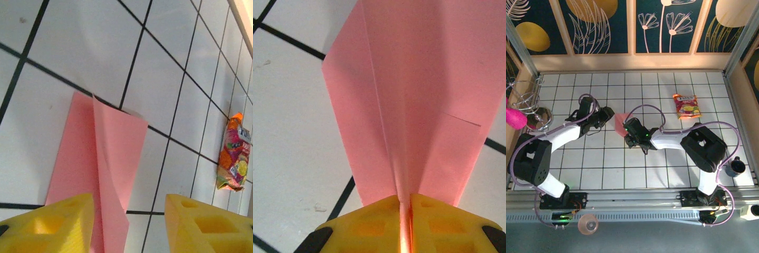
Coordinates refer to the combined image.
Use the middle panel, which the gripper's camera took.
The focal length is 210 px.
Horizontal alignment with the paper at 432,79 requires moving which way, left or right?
Right
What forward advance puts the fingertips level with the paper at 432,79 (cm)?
Around 4.0 centimetres
